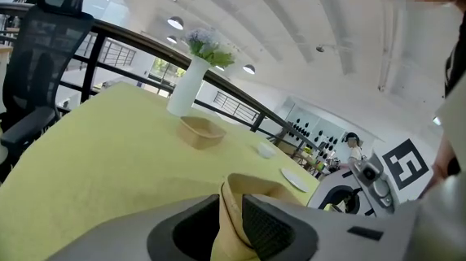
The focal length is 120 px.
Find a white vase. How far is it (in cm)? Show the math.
Pixel: (185, 92)
Edges: (179, 82), (197, 90)
Size in the image = sqrt((197 - 179)^2 + (90 - 82)^2) = 20 px
True size ≈ 7.6 cm
Depth = focal length * true size / size in the image = 120 * 7.6 / 20 = 45.6 cm
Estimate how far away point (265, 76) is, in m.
5.317
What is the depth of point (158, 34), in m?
4.218
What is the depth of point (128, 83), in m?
0.480
